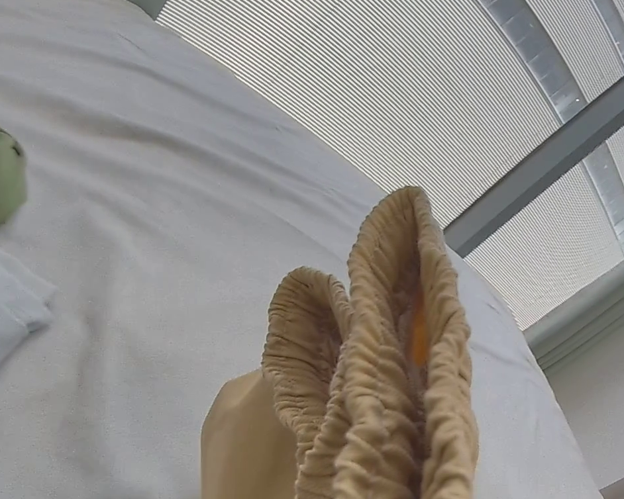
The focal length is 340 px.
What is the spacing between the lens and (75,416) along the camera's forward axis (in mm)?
170

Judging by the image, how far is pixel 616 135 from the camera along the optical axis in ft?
3.481

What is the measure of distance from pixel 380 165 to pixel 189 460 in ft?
4.076

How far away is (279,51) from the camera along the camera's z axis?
1089mm

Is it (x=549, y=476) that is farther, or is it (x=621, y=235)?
(x=621, y=235)

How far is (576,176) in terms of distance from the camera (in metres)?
1.169

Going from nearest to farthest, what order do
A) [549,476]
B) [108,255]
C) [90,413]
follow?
[90,413] < [108,255] < [549,476]

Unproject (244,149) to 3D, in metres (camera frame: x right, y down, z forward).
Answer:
(-0.116, -0.171, 0.602)

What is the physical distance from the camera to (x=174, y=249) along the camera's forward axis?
325 mm

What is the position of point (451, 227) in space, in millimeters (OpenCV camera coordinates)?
(585, -114, 1410)

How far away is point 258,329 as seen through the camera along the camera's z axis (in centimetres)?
31.7

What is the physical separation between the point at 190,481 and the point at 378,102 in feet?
4.025

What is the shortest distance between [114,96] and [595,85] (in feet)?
5.134

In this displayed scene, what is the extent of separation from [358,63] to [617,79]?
105.1 cm

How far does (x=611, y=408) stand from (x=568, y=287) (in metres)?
0.710

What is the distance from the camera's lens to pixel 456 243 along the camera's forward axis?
135.6 centimetres

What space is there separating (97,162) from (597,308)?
1.950 meters

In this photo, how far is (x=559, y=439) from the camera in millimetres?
648

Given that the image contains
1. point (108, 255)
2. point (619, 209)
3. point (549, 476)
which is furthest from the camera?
point (619, 209)

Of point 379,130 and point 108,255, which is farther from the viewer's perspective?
point 379,130

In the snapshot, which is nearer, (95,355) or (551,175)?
(95,355)

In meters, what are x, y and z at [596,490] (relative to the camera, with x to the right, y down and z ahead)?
(0.798, 0.644, 0.586)

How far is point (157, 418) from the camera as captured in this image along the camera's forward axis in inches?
7.86
